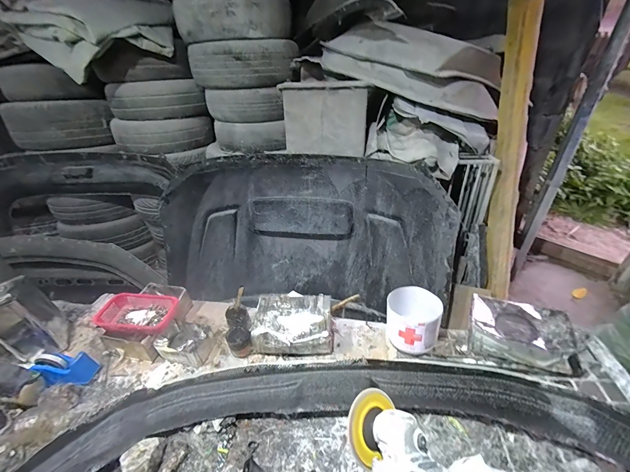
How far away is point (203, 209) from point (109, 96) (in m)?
1.000

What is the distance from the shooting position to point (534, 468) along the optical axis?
0.608 meters

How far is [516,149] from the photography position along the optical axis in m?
1.472

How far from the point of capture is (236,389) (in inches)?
31.61

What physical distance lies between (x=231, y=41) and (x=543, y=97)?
2.071 m

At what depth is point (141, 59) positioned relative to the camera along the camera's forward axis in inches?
64.83

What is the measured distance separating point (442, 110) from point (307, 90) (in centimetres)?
68.0

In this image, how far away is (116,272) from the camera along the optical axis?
209.8 centimetres

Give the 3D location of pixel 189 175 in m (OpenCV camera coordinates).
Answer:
(-0.731, -0.352, 1.629)

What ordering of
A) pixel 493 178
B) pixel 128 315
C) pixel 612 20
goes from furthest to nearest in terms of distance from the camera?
1. pixel 612 20
2. pixel 493 178
3. pixel 128 315

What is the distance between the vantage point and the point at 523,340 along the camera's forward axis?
73.8 centimetres

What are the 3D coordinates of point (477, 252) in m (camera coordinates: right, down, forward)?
(0.925, 0.092, 1.600)

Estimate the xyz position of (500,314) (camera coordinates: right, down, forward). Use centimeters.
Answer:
(55.0, 23.2, 83.2)

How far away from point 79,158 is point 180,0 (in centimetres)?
155.1

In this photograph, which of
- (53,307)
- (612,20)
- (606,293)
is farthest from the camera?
(606,293)

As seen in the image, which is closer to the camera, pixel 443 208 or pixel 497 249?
pixel 443 208

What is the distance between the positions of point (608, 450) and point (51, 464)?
1.271m

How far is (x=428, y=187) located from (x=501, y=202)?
498mm

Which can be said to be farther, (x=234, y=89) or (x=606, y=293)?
(x=606, y=293)

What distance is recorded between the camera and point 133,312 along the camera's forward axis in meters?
0.961

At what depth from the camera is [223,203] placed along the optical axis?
1.728 metres

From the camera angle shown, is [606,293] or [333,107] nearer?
[333,107]

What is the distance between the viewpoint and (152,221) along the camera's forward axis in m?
2.283
